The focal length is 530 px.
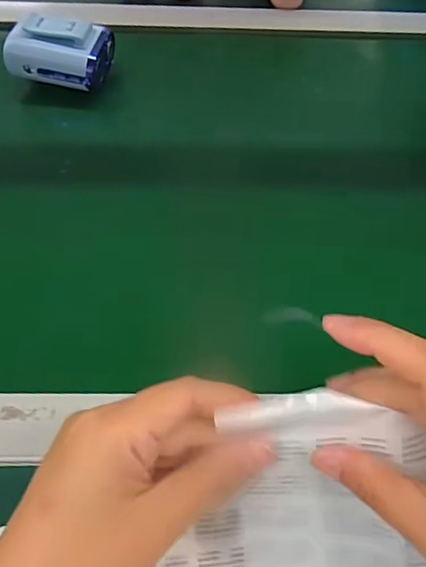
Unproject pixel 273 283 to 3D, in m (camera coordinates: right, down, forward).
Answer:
(0.068, 0.000, 0.599)

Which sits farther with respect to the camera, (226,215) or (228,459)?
(226,215)

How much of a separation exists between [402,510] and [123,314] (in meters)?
0.42

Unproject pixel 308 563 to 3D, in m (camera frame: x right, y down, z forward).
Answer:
(0.041, 0.119, 0.233)

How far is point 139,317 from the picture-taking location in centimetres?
57.9

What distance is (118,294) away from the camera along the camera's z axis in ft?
1.88

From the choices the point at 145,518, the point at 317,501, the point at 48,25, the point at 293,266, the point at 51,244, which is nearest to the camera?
the point at 145,518

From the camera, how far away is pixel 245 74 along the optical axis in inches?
24.96

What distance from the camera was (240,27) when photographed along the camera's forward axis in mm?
623

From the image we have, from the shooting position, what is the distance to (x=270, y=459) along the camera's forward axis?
0.669ft

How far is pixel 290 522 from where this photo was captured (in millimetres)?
230

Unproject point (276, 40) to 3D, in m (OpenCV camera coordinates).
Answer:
(0.076, -0.293, 0.625)

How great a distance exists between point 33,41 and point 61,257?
20.2cm

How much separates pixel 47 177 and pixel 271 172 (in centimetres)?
24.2

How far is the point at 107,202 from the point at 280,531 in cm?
41.1

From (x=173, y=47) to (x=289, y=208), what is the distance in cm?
23.6

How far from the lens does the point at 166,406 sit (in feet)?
0.65

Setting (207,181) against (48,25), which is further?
(207,181)

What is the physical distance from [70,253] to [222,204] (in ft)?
0.58

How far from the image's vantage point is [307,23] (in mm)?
612

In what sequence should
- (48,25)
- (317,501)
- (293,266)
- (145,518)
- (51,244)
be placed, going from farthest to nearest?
(293,266), (51,244), (48,25), (317,501), (145,518)

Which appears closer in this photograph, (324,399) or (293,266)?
(324,399)

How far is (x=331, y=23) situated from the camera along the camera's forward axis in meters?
0.61
